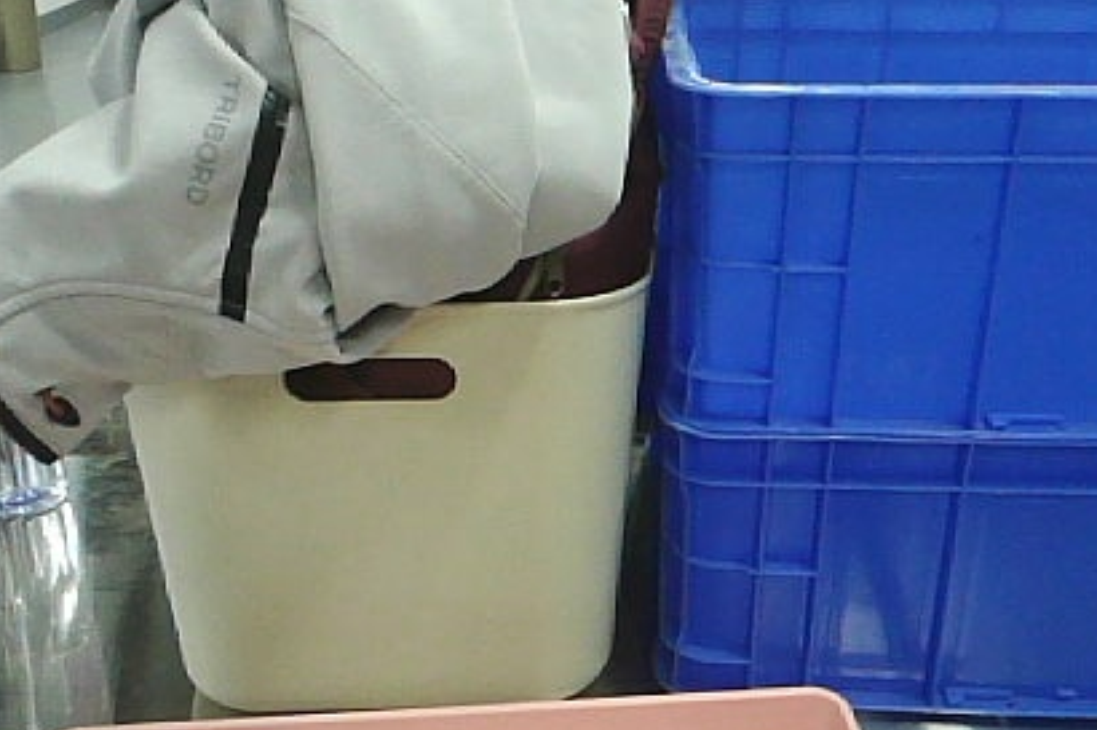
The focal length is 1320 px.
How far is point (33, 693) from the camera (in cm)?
71.6
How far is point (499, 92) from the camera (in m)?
0.488
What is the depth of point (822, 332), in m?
0.597
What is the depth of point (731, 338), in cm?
60.4
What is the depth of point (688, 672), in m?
0.689
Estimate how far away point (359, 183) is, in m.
0.466
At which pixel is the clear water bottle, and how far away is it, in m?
(14, 479), 0.870 m
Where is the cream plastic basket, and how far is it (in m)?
(434, 512), 0.626 m
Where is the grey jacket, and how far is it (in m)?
(341, 84), 0.459 m
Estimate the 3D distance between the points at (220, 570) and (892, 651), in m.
0.339
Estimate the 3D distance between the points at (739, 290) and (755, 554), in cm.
13.7
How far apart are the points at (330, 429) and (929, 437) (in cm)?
27.7
